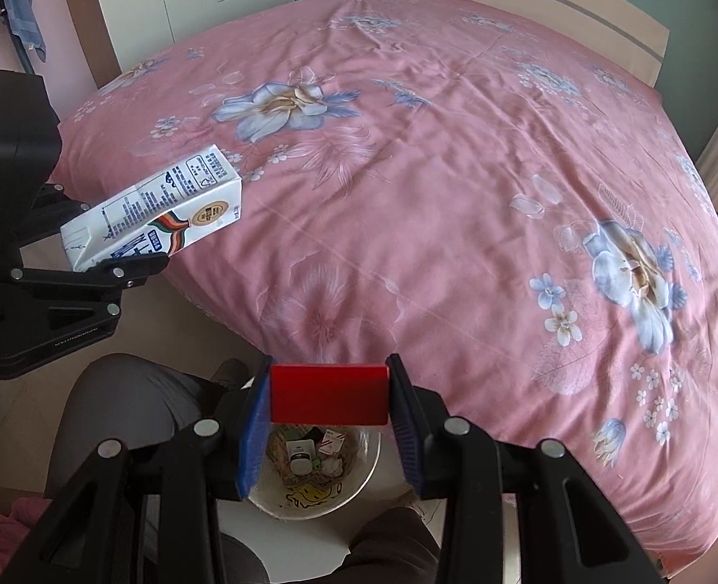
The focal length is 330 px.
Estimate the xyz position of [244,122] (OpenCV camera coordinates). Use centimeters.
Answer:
(-17.4, -26.5, 44.6)

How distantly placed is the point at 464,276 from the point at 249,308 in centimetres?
23.4

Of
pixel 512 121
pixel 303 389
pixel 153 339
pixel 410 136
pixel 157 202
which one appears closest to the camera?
pixel 303 389

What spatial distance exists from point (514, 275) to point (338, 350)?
201 millimetres

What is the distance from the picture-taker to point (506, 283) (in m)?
0.319

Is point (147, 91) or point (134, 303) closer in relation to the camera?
point (147, 91)

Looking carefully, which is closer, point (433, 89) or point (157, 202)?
point (157, 202)

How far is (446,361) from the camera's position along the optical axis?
0.295 m

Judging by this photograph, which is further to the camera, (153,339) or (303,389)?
(153,339)

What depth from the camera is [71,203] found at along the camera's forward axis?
0.477ft

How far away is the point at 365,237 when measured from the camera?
33.8 centimetres

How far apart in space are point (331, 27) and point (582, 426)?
1103 millimetres

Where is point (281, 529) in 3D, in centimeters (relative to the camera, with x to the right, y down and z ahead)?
(-16.8, 56.0, 61.1)

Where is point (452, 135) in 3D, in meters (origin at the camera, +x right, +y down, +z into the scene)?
(0.150, -0.242, 0.461)

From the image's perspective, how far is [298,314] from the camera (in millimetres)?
336

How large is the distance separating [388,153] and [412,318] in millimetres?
241

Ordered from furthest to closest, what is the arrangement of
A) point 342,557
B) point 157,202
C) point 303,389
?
1. point 342,557
2. point 157,202
3. point 303,389

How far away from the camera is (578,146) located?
1.634 ft

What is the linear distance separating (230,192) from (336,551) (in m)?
0.786

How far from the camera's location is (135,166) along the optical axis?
1.258ft

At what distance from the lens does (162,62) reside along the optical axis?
0.636 metres

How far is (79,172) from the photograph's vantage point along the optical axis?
42.4 centimetres

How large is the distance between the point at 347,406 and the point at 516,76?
91.4 cm
